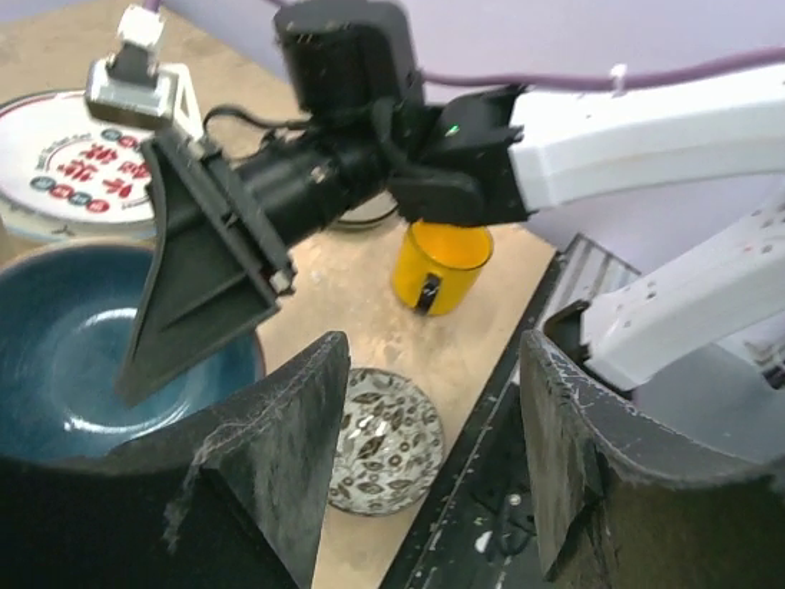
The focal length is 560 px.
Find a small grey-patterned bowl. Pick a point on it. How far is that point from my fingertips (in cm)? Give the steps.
Where the fingertips would meet: pixel (434, 344), depth ≈ 14.8 cm
Small grey-patterned bowl: pixel (380, 439), depth ≈ 47.5 cm
Forward = object depth − fingertip depth = 47.5 − 14.8 = 32.7 cm
Right of the fingertips ≈ -6.5 cm
Down from the fingertips ≈ 13.7 cm
Distance = √(forward² + right² + down²) = √(32.7² + (-6.5)² + 13.7²) = 36.0 cm
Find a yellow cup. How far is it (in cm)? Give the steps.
Position in the image: (441, 264)
Edges: (399, 252), (476, 278)
Span in the image = √((476 − 399)² + (278 − 252)²) = 81 px
Real span ≈ 8.1 cm
Depth = focal length × real span ÷ span in the image = 560 × 8.1 ÷ 81 = 56.0 cm
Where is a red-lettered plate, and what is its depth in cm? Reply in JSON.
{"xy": [72, 166], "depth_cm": 51.9}
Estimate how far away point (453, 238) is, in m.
0.583
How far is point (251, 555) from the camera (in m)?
0.074
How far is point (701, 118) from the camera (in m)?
0.277
